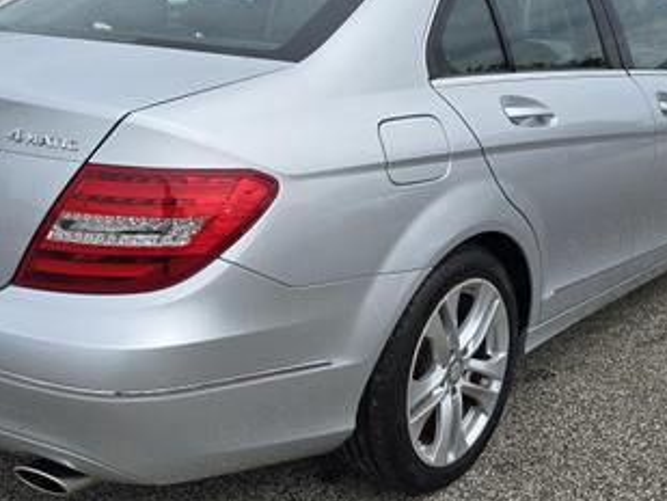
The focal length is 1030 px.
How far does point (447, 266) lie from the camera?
2.56 metres

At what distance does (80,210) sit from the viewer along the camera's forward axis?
2.01 m

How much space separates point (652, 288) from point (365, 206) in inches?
110

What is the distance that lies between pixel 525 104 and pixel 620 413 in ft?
3.68

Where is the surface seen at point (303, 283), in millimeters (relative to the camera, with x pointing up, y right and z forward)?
(-71, -64, 2166)

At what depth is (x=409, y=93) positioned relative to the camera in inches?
98.1

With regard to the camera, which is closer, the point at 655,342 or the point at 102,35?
the point at 102,35

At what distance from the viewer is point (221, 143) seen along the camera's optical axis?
2048 millimetres

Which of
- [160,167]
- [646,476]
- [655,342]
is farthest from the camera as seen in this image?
[655,342]

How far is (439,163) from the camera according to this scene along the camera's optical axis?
2503mm

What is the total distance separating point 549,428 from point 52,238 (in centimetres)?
180

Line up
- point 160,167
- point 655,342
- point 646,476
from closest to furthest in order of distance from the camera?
point 160,167 → point 646,476 → point 655,342

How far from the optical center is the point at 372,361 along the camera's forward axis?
2.39 metres

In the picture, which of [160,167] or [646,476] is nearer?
[160,167]

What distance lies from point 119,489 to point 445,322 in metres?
0.97

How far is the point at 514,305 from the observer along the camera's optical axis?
2.92 metres

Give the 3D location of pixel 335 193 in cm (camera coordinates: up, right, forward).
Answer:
(12, 0, 221)

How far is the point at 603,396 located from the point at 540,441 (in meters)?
0.45

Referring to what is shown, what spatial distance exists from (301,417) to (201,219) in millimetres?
547

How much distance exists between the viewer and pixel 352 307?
230 centimetres

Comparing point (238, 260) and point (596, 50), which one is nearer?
point (238, 260)

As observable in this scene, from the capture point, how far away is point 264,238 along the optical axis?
207cm

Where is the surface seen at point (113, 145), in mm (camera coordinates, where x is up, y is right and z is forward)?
(205, -431, 2011)
